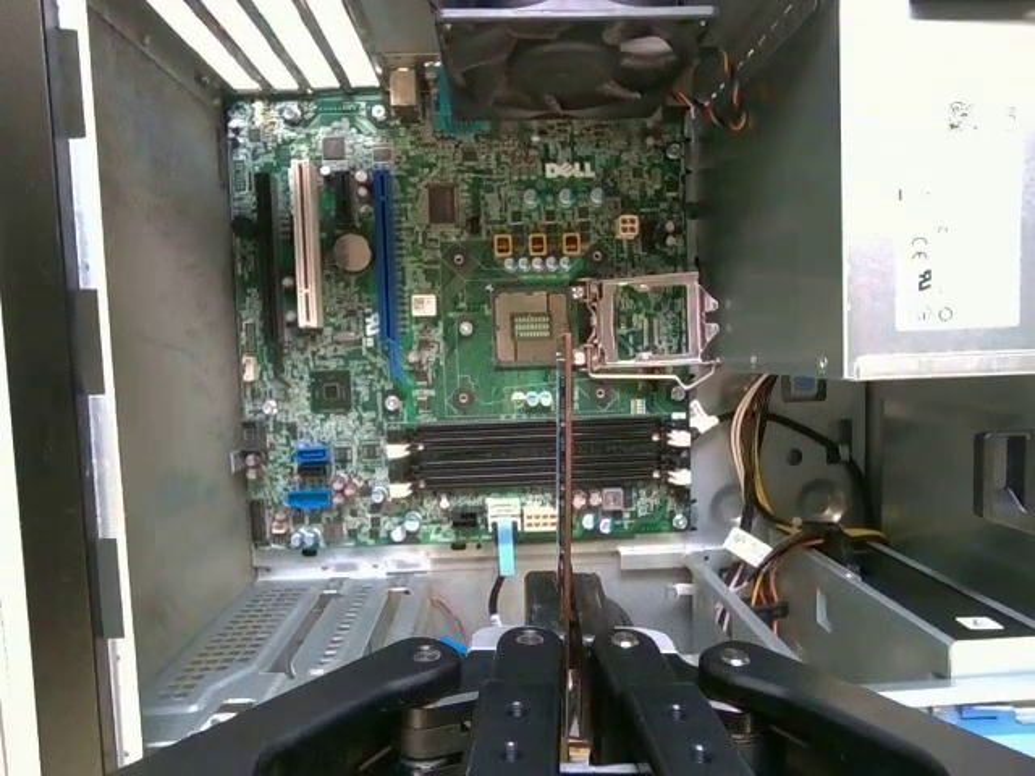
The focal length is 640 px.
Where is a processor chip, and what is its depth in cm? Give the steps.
Location: (529, 319)
Opposite edges: (495, 328), (568, 328)
Apparent size = 568 - 495 = 73 px
Actual size ≈ 3.9 cm
Distance from the camera = focal length × actual size / apparent size = 640 × 3.9 / 73 = 34.2 cm
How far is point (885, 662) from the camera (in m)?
0.255
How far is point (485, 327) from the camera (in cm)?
34.8
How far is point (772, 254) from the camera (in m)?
0.263
